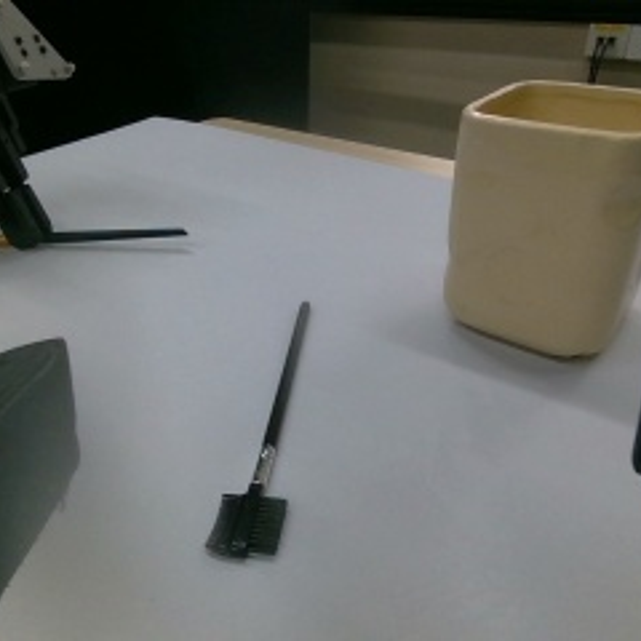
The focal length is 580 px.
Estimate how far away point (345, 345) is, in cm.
29.8
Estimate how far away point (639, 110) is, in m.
0.27
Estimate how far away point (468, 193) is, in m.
0.26
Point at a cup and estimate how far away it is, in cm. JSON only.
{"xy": [567, 150], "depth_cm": 22.6}
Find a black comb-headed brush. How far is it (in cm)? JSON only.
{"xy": [252, 514], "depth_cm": 21.0}
